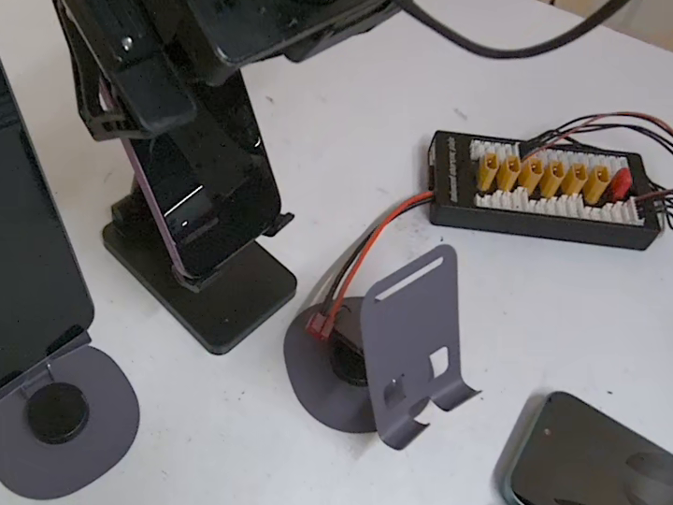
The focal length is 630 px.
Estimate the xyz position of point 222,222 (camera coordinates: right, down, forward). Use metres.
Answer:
(-0.061, -0.013, 0.324)

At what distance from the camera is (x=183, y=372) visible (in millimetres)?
339

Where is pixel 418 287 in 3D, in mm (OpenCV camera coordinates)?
(35, 17, 298)

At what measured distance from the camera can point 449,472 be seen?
33.1 cm

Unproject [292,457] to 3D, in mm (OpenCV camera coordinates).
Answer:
(-24, 101, 319)

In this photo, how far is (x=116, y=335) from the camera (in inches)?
13.63

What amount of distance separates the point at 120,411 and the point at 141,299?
0.071 m

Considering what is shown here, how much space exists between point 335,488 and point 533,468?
0.335ft

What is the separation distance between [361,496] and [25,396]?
0.608ft

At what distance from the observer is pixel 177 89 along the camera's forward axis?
0.689ft

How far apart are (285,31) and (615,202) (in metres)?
0.312

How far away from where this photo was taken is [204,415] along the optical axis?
32.5 cm

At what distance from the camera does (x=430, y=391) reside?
0.328m

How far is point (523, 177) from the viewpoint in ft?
1.468

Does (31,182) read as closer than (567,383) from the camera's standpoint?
Yes

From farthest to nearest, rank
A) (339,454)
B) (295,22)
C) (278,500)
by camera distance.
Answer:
1. (339,454)
2. (278,500)
3. (295,22)

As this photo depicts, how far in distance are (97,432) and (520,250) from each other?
28.4cm

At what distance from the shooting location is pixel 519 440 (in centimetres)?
34.9

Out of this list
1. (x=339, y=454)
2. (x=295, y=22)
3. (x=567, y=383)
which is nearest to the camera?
(x=295, y=22)

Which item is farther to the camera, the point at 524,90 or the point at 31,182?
the point at 524,90

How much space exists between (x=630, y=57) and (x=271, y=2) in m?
0.454

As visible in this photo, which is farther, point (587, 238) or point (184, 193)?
point (587, 238)

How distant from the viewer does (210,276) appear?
32.1 centimetres
